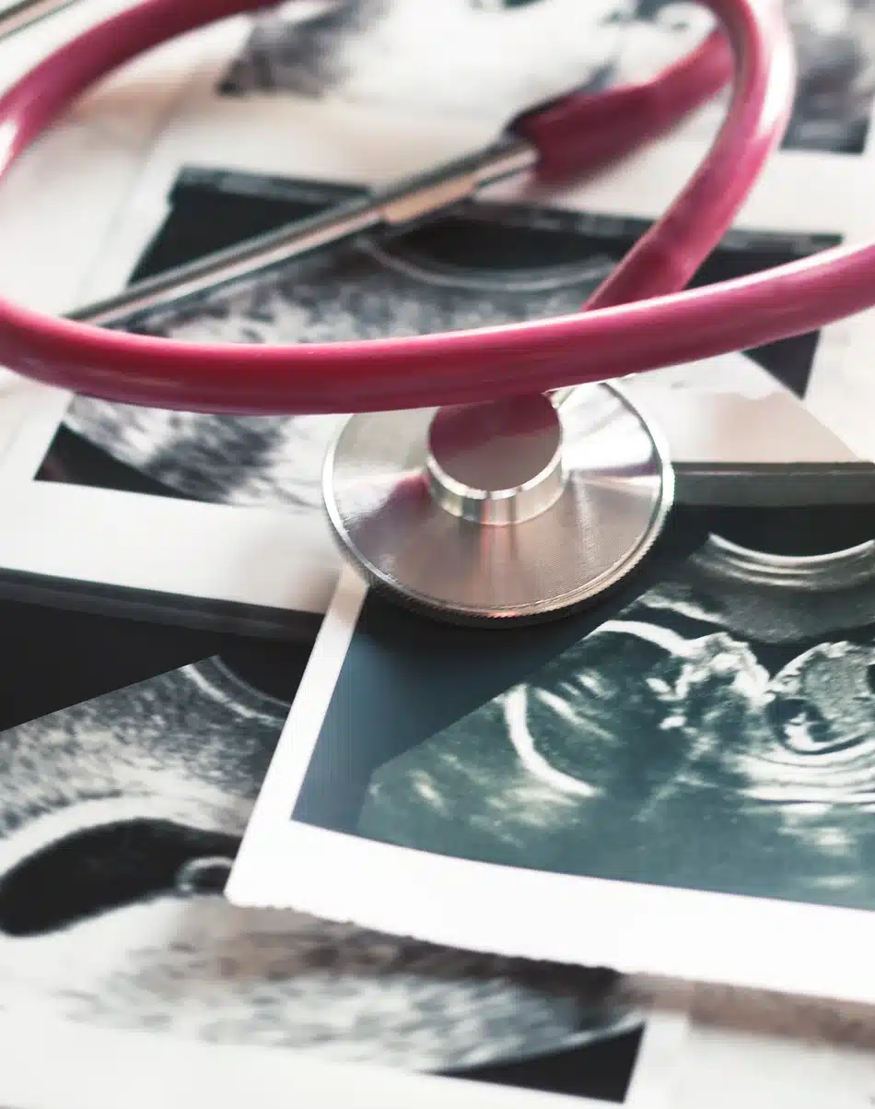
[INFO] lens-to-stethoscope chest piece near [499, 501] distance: 251 mm
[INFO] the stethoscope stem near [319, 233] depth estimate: 289 mm
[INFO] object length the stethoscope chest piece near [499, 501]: 46 mm
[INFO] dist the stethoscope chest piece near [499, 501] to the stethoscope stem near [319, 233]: 63 mm
